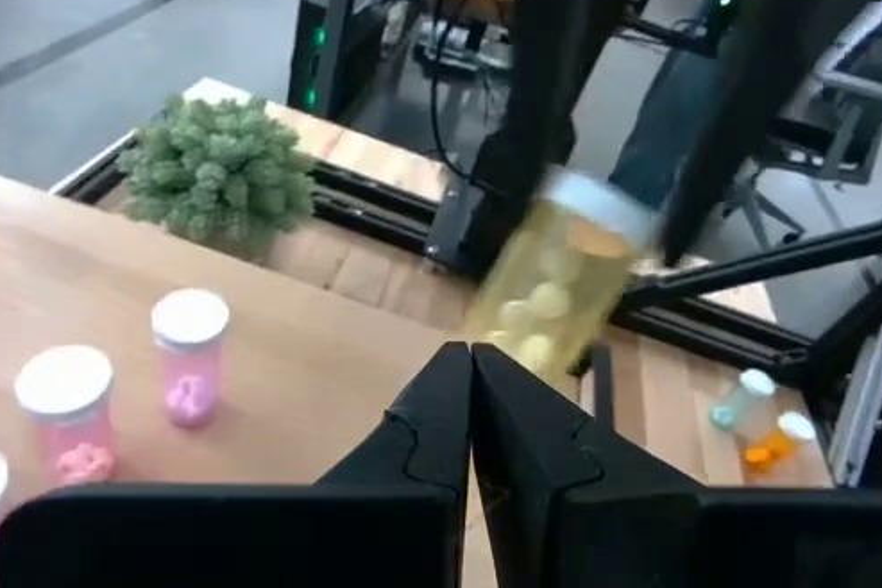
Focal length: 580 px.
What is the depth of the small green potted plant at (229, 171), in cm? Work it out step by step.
Physical span ≈ 13.9 cm
Edges: (136, 139), (312, 200)
Span in pixels = sqrt((312 - 136)^2 + (200 - 139)^2) = 186 px
Depth = focal length * physical span / span in pixels = 580 * 13.9 / 186 = 43.3 cm
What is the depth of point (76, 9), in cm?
238.0
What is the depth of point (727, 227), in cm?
252.7
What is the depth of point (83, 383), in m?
0.185
